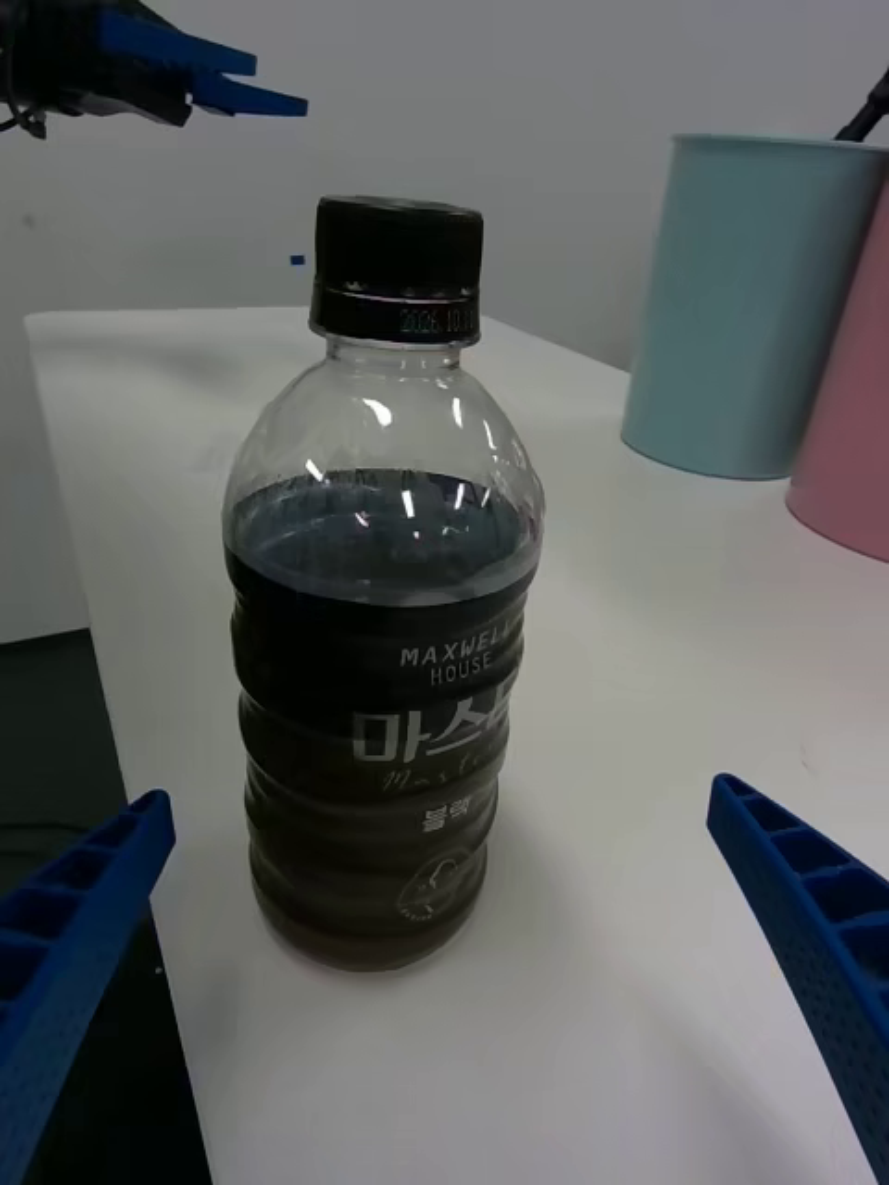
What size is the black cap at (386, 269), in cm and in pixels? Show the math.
True size ≈ 2.9 cm
Endpoints: (315, 266), (479, 275)
Apparent size = √((479 − 315)² + (275 − 266)²) = 164 px
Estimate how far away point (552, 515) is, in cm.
46.7
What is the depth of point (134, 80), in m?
0.52
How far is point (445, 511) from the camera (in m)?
0.13
